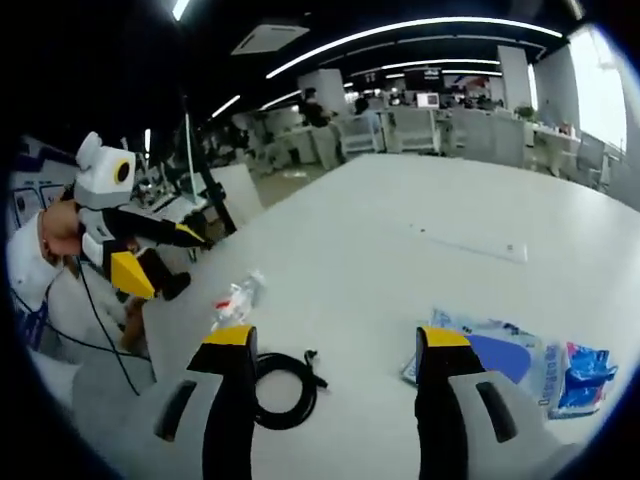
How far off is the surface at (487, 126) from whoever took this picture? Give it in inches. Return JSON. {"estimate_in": 73.0}
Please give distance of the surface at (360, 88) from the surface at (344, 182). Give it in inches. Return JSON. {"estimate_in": 120.8}
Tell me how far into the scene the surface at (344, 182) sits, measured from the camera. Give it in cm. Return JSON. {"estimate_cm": 76.5}
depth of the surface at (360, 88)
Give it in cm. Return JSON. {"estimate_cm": 286.5}
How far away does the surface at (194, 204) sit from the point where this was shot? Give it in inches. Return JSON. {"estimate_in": 19.3}
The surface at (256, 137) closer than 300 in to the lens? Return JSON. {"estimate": true}
